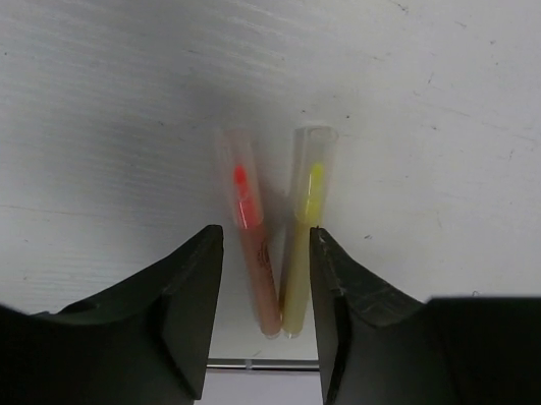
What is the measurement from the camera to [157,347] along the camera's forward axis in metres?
0.073

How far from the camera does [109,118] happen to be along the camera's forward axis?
133mm

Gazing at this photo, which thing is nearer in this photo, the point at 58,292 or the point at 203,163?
the point at 203,163

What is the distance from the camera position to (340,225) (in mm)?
180

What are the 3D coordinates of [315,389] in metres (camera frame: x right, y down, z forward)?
(0.030, 0.124, 0.267)

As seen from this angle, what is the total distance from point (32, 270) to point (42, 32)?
0.326 ft

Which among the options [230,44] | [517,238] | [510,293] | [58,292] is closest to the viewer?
[230,44]

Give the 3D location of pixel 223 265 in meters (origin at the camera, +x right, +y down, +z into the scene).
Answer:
(-0.021, 0.028, 0.183)

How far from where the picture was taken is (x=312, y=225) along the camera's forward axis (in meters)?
0.169

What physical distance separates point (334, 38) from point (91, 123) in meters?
0.085

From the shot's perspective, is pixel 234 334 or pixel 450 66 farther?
pixel 234 334

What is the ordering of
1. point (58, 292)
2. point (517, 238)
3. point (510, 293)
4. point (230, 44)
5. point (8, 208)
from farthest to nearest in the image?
point (510, 293), point (517, 238), point (58, 292), point (8, 208), point (230, 44)

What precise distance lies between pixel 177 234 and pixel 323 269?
0.084 meters

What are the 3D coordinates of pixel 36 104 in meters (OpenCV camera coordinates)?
(-0.074, -0.031, 0.126)

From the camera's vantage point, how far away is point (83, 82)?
0.124 meters

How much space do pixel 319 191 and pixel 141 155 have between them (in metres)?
0.069

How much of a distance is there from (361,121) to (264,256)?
0.071 metres

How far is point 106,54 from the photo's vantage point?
0.394ft

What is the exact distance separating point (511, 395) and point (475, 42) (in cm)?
14.0

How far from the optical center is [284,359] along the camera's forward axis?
241mm

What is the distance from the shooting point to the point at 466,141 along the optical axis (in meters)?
0.163

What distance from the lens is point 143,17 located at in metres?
0.115

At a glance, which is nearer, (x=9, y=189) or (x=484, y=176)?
(x=9, y=189)
